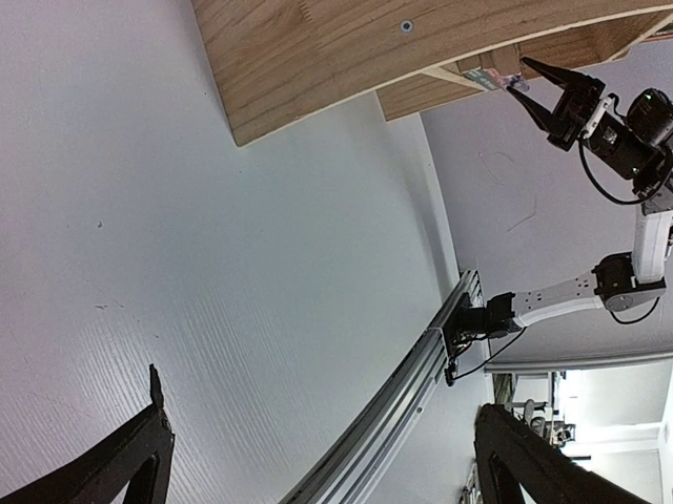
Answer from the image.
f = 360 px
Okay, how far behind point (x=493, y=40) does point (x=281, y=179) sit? 209 mm
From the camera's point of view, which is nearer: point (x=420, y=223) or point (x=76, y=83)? point (x=76, y=83)
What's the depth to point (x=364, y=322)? 503 mm
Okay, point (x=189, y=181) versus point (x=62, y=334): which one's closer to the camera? point (x=62, y=334)
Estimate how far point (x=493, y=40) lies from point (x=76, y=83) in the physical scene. 318 mm
